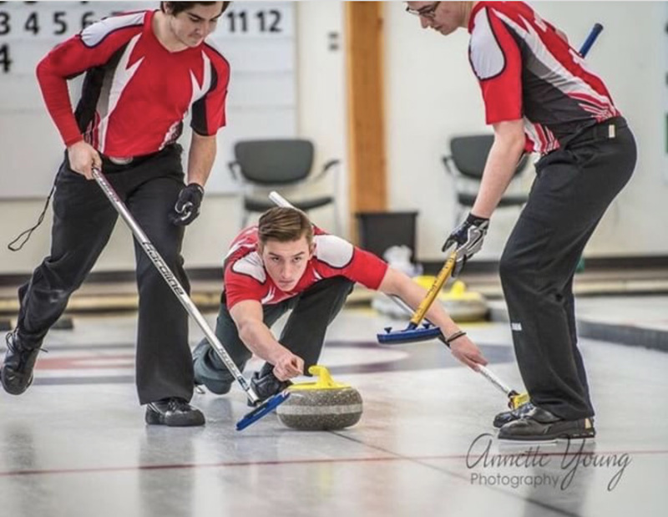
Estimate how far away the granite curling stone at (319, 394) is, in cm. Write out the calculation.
Edge pixels: (276, 407), (363, 407)
Real size ≈ 23.6 cm
Size in pixels = 363 - 276 = 87 px
Focal length ≈ 2750 px
Distance = focal length * real size / size in pixels = 2750 * 23.6 / 87 = 746.0 cm
